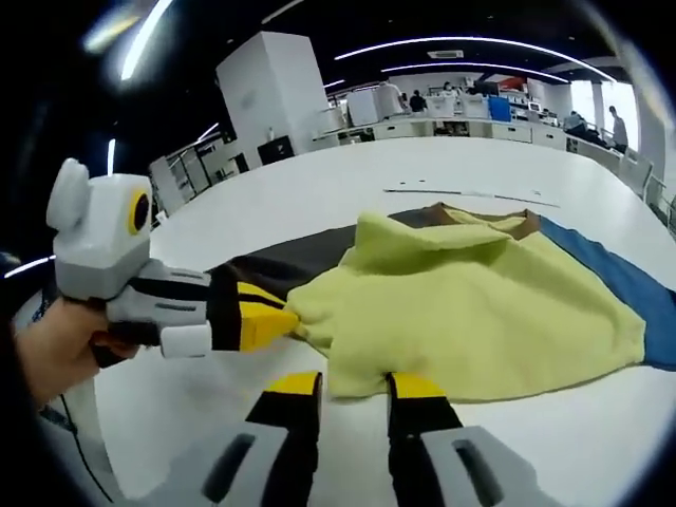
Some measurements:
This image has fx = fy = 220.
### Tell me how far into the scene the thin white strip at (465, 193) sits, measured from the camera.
approximately 11.2 inches

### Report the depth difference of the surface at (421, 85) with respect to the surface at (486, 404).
approximately 161.2 inches

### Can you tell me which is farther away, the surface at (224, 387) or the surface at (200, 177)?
the surface at (200, 177)

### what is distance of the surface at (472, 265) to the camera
approximately 5.6 inches

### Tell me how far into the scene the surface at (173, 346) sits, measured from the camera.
approximately 3.5 inches

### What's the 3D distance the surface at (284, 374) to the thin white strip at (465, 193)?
approximately 12.6 inches

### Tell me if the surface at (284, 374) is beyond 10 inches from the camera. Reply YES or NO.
NO

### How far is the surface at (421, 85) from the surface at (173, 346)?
approximately 267.6 inches

